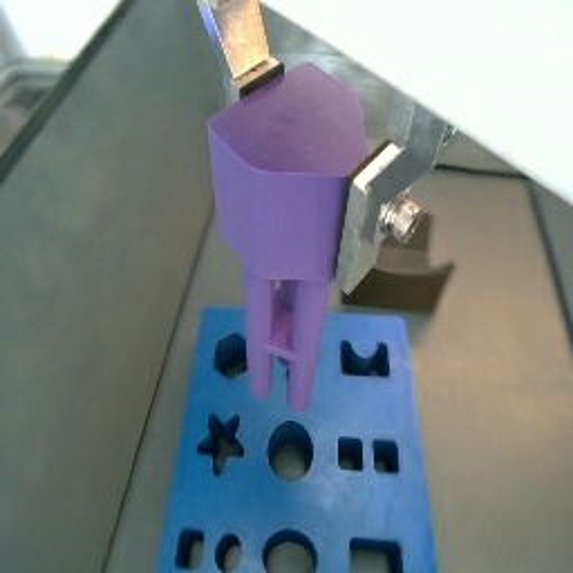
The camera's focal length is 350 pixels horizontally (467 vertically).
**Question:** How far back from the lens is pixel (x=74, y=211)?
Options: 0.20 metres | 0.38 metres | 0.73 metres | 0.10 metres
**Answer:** 0.38 metres

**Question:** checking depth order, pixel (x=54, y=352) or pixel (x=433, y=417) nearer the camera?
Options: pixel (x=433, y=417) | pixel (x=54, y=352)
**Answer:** pixel (x=54, y=352)

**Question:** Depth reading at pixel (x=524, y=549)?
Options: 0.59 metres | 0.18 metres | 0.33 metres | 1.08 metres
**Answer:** 0.33 metres

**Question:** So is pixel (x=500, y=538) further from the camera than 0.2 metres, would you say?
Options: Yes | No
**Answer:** Yes

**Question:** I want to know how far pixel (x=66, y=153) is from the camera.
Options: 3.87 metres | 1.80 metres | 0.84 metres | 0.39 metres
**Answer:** 0.39 metres

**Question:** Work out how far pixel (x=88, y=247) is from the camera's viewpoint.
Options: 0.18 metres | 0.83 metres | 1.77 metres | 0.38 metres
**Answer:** 0.38 metres

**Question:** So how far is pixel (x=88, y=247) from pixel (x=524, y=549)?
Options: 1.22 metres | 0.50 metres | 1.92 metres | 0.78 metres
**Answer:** 0.50 metres

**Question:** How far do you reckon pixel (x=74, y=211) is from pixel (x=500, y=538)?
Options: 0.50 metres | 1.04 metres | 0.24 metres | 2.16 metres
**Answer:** 0.50 metres

